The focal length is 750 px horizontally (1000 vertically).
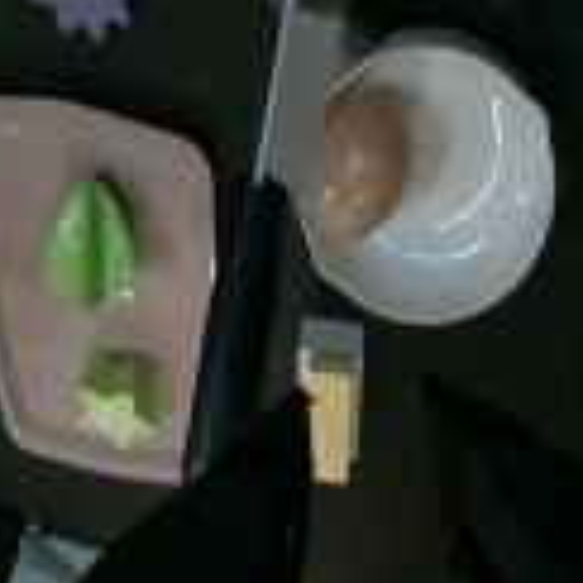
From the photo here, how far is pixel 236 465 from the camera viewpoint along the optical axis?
0.110 metres

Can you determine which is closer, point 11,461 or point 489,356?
point 489,356

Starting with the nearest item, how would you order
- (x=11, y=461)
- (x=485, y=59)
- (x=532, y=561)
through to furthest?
1. (x=532, y=561)
2. (x=485, y=59)
3. (x=11, y=461)

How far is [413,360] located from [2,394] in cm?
26.6

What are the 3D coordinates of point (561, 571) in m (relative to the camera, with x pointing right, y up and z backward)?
(0.029, -0.023, -0.079)

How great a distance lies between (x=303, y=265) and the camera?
408mm

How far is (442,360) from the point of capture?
0.426 m

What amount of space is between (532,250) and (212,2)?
0.167 m

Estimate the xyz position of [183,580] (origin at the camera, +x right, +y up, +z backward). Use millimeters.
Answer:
(-12, -24, -84)

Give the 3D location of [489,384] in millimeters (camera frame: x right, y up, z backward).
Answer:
(115, -41, -428)

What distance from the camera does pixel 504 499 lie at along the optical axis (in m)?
0.095

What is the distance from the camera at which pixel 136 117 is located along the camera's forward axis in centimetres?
37.5

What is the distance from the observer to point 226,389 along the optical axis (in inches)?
5.79

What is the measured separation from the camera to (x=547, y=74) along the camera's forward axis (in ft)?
1.073

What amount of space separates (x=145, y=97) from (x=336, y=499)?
247 millimetres

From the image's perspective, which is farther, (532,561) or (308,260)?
(308,260)

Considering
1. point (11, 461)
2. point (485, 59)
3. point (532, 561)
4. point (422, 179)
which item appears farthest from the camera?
point (11, 461)

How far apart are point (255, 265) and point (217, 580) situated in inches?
2.82

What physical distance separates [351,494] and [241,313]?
0.372 metres

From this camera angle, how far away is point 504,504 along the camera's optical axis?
95 mm

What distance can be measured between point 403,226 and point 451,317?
0.136ft

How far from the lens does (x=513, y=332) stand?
405 mm

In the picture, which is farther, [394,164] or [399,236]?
[399,236]
